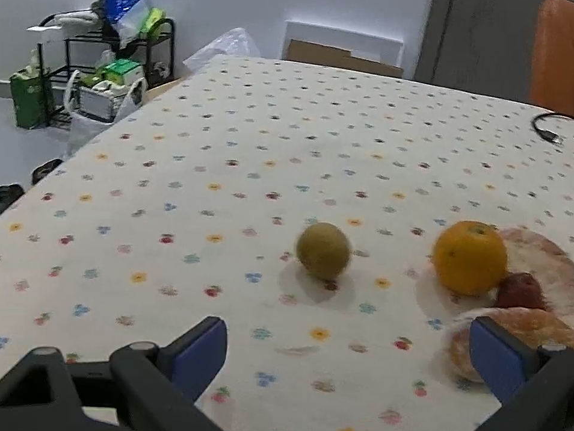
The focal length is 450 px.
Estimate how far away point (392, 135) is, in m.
0.37
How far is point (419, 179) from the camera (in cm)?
31.9
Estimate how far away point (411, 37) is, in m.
1.59
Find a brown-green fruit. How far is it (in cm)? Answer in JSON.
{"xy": [323, 251], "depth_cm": 20.7}
